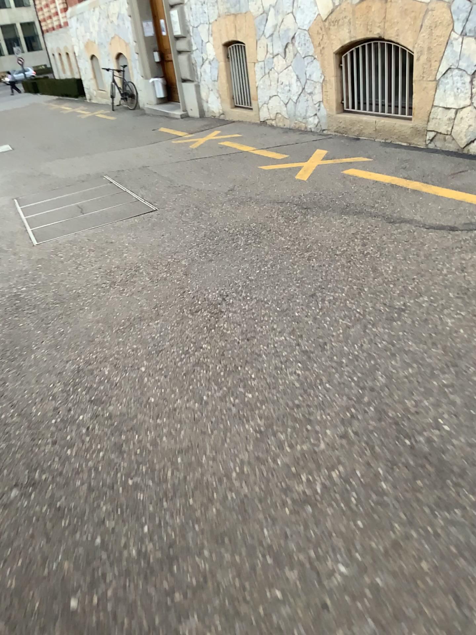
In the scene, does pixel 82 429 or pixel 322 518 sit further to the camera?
pixel 82 429

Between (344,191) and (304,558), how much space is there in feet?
11.9

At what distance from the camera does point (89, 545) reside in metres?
1.68

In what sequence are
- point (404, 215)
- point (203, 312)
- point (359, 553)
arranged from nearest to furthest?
1. point (359, 553)
2. point (203, 312)
3. point (404, 215)

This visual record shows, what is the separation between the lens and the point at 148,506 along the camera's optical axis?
1788 millimetres

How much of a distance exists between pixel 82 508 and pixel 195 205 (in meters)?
3.56

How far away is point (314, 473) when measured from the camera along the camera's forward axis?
1.78m

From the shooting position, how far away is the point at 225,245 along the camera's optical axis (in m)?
3.93

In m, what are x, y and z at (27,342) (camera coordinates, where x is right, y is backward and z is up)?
(-1.23, -3.08, -0.19)

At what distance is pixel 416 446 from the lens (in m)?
1.81

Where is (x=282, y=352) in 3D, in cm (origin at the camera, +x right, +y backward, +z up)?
(22, -250, -20)

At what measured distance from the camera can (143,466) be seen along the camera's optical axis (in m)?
1.96

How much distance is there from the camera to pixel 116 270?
12.7ft

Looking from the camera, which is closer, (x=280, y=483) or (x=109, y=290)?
(x=280, y=483)

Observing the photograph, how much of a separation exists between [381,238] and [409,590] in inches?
99.5

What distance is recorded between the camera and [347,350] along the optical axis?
7.95 ft

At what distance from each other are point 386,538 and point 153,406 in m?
1.13

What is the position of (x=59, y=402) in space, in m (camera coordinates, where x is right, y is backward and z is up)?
(-0.83, -2.46, -0.43)

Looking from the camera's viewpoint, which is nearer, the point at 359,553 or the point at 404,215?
the point at 359,553

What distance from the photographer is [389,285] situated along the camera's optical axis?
2.90 meters

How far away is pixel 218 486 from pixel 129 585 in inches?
16.6

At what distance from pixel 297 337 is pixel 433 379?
2.31 feet

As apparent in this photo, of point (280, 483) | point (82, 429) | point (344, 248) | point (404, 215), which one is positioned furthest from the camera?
point (404, 215)
